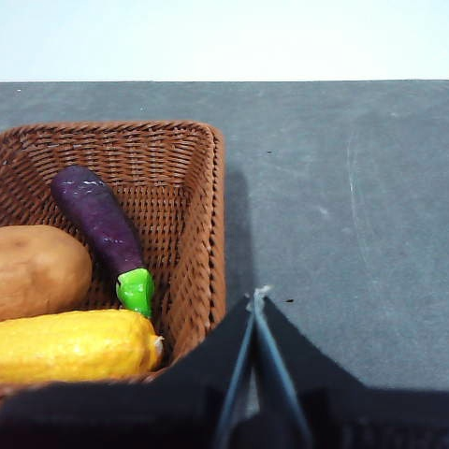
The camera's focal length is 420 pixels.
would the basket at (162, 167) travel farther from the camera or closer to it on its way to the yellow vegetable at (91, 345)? Closer
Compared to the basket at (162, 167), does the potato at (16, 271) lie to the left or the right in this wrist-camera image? Left
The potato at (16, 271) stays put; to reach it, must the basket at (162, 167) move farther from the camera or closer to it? Closer
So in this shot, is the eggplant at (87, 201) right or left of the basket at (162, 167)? Left
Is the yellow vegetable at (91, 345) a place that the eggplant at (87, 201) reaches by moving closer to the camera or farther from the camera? Closer
